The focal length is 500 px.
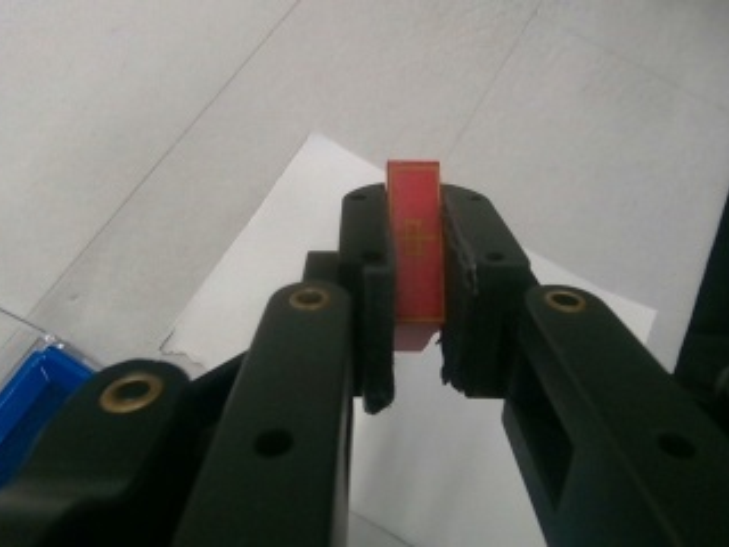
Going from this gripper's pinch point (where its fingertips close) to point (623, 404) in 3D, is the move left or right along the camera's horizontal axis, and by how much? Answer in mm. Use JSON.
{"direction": "right", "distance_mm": 24}

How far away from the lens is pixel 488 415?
0.162 meters

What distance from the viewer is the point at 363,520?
0.149m

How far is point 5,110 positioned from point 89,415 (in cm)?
18.3

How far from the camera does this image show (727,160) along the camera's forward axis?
20.7 centimetres

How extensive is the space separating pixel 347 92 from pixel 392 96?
0.019m

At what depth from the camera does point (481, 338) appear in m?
0.088

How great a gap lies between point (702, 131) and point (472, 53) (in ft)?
0.349

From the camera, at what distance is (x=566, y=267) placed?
18.3 cm

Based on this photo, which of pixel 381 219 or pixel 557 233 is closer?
pixel 381 219

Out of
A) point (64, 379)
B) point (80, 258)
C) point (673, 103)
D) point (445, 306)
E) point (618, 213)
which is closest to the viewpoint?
point (445, 306)

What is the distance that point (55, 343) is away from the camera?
5.75 inches

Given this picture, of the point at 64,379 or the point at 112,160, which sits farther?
the point at 112,160

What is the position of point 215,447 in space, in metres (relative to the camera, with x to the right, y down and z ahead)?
(-0.016, 0.019, 0.054)

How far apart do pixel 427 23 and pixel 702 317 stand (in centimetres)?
17.7

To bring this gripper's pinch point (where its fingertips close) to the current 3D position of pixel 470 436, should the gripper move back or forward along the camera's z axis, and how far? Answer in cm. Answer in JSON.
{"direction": "forward", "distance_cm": 5.2}

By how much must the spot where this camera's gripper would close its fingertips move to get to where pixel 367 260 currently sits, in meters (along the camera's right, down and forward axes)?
(-0.007, 0.002, -0.018)

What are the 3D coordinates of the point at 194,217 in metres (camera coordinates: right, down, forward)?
(-0.061, -0.020, 0.179)

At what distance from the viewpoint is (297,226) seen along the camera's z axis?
181 mm

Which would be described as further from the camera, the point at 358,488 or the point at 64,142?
the point at 64,142

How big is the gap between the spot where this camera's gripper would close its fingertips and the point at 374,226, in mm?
11

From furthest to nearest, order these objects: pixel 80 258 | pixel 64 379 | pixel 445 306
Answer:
pixel 80 258 > pixel 64 379 > pixel 445 306

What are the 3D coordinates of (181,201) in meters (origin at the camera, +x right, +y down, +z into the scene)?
(-0.067, -0.026, 0.181)

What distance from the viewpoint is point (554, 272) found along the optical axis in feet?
0.598

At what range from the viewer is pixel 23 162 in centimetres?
18.2

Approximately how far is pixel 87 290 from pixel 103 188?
39 mm

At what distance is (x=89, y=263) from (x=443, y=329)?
0.130m
